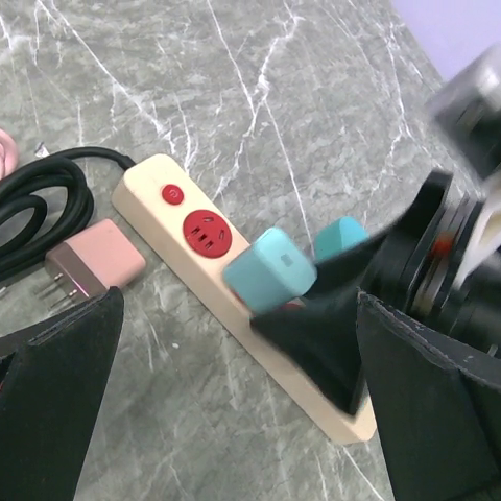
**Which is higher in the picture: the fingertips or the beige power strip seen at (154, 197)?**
the beige power strip seen at (154, 197)

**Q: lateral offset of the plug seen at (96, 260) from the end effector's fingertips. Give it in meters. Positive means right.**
-0.088

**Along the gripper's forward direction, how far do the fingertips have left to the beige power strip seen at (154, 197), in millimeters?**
118

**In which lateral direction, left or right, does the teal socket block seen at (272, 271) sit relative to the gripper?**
right

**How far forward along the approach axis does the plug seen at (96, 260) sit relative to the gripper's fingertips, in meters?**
0.067

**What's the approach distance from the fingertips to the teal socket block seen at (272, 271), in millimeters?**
67

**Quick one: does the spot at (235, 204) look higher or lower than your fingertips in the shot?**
higher

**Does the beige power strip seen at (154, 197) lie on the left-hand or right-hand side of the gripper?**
left

